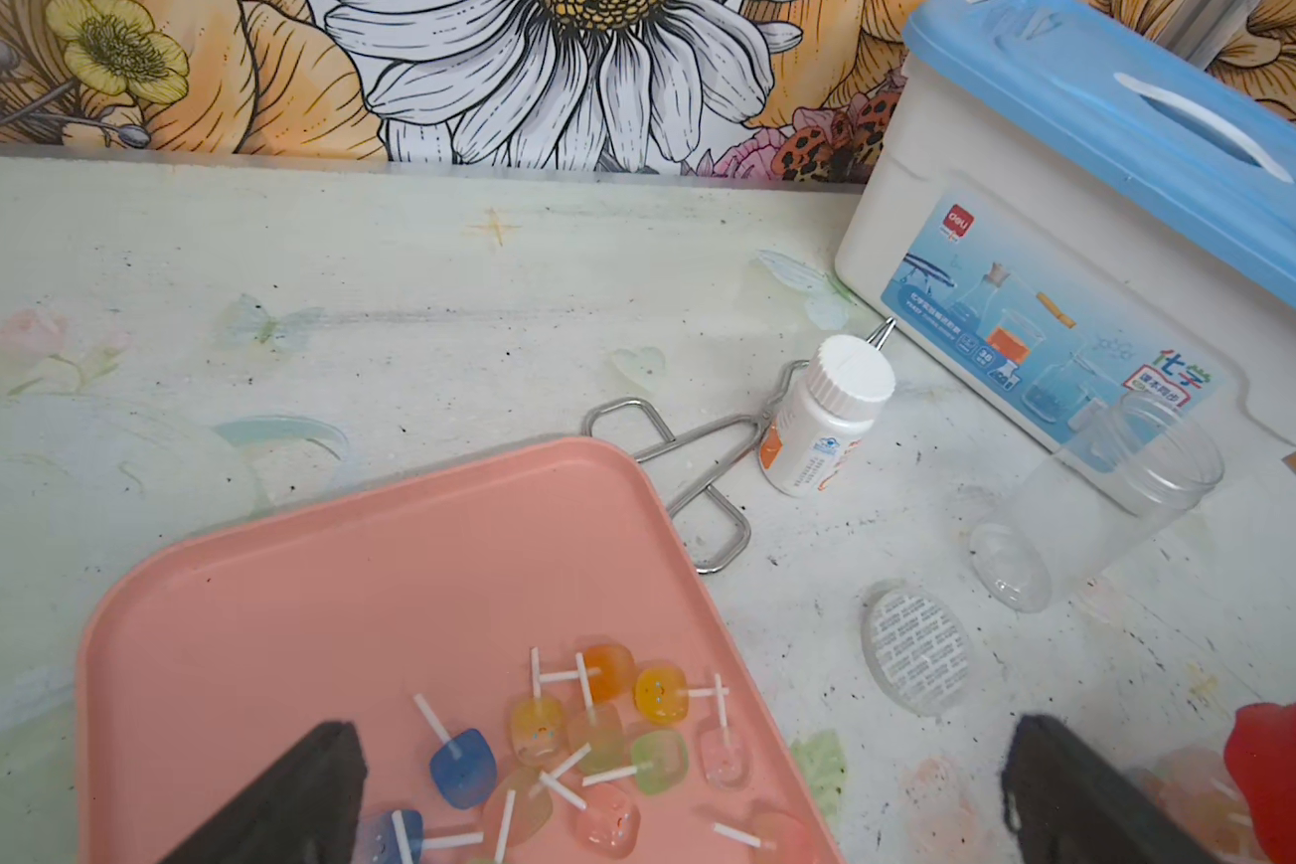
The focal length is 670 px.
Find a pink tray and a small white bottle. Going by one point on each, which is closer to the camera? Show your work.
Pink tray: at (286, 622), depth: about 26.5 cm
Small white bottle: at (836, 399), depth: about 32.8 cm
Compare the depths: 26.5 < 32.8
Answer: pink tray
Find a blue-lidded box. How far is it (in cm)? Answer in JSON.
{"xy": [1107, 234], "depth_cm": 37.4}
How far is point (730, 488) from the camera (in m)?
0.38
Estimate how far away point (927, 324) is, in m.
0.48
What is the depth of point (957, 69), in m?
0.38
